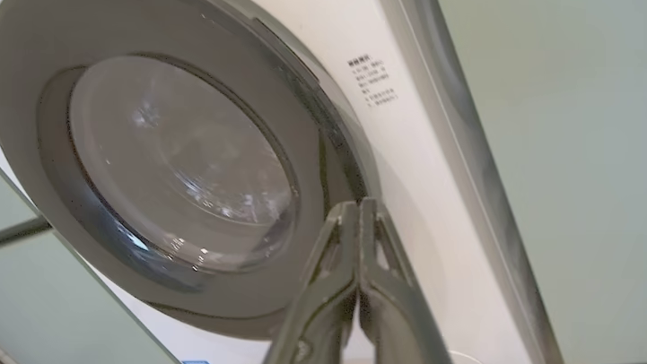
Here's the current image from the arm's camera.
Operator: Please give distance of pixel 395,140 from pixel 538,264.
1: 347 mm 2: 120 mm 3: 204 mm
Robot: 3
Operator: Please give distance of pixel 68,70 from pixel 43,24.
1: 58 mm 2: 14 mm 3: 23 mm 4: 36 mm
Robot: 1
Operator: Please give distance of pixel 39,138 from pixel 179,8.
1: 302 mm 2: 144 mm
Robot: 1
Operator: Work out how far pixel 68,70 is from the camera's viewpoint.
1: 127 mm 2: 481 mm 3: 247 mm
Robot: 2
